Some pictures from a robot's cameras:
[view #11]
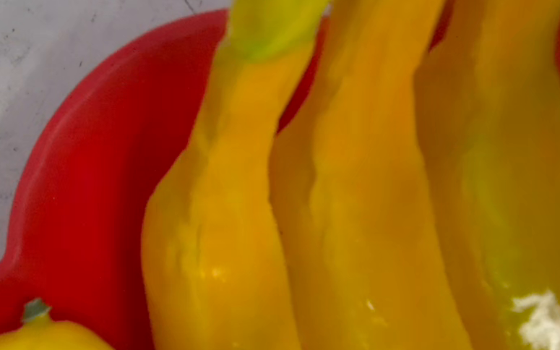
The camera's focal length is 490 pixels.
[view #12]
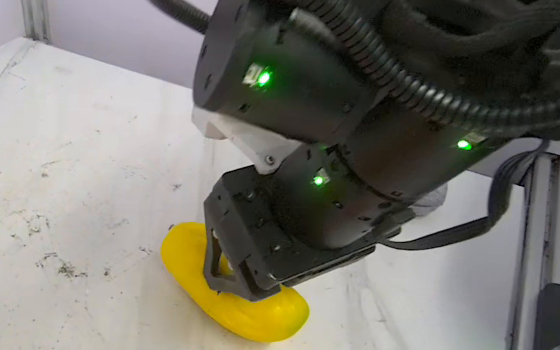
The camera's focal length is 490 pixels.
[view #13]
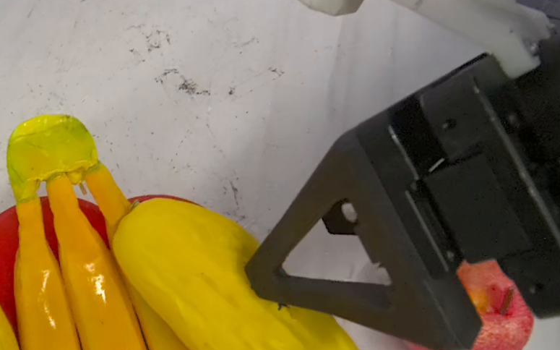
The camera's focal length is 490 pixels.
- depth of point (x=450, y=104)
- 15.6 cm from the camera.
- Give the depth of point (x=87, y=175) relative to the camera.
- It's 23.4 cm away.
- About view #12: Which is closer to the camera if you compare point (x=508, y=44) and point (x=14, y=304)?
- Point (x=508, y=44), it seems.
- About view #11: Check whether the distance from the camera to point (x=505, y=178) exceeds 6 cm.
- yes
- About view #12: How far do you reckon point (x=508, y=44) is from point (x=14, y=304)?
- Roughly 34.7 cm in a straight line.
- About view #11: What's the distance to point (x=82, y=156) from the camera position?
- The camera is 10.0 cm from point (x=82, y=156).
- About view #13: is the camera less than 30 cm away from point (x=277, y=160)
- no
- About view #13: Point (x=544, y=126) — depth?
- I'd say 17.1 cm.
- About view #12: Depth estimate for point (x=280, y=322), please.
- Maybe 35.5 cm.
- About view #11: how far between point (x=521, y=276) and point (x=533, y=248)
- Approximately 0.5 cm.
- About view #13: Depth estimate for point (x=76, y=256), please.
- The depth is 24.2 cm.
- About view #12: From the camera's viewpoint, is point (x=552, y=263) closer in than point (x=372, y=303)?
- no
